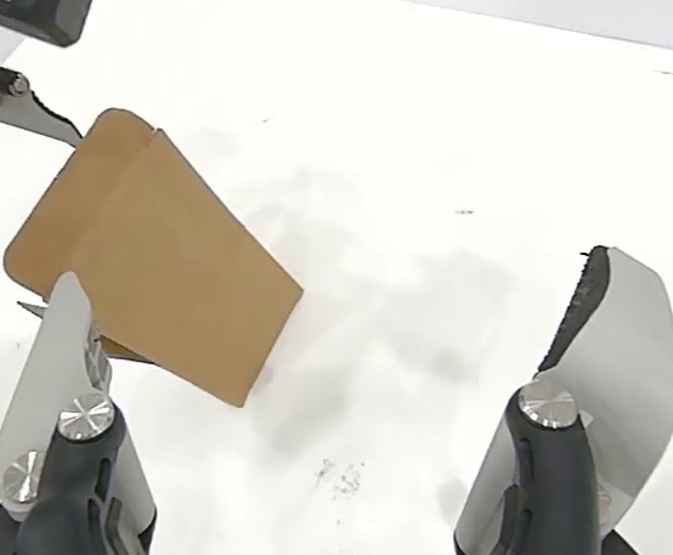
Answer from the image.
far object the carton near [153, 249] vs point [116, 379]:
Point [116, 379]
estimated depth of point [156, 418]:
36.3 centimeters
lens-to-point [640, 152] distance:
32.2 centimeters
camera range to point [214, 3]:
53.4 centimeters
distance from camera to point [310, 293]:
36.1 centimeters
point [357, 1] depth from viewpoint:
46.3 centimeters
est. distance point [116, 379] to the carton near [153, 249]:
17.2 centimeters
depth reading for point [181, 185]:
24.8 centimeters
